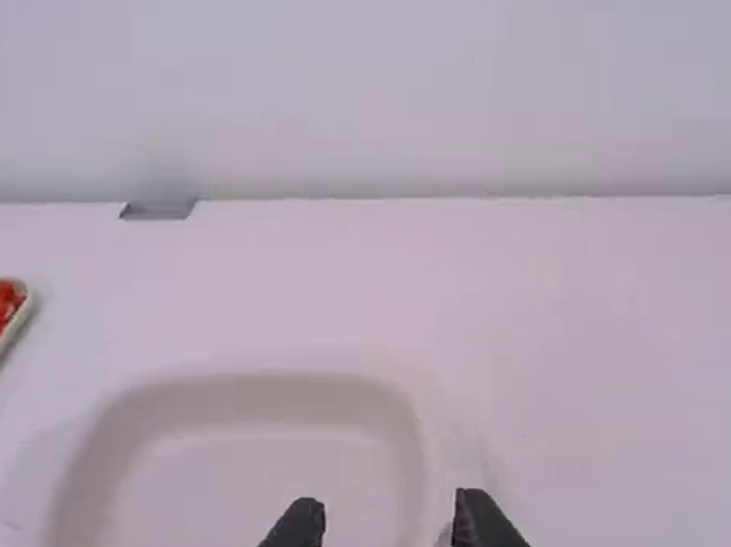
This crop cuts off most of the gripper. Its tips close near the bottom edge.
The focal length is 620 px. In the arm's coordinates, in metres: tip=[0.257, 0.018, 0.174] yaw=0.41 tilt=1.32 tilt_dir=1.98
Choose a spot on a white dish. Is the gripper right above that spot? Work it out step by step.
White dish: pixel (219, 384)
Where the gripper would land: below the image
Error right in the image ~ -0.105 m
Error up in the image ~ 0.195 m
Image right, in the arm's axes = (cos(yaw), sin(yaw)) = (cos(0.41), sin(0.41)) = (0.917, 0.399)
Image up, in the arm's axes = (-sin(yaw), cos(yaw)) = (-0.399, 0.917)
Move = error right * image right + error up * image up = -0.105 * (0.917, 0.399) + 0.195 * (-0.399, 0.917) = (-0.174, 0.137) m
Goal = tip + move = (0.257, 0.018) + (-0.174, 0.137) = (0.083, 0.155) m
Distance to move = sqrt((-0.174)**2 + 0.137**2) = 0.221 m
Lined up (within 0.02 m)? 0.221 >= 0.02, so no
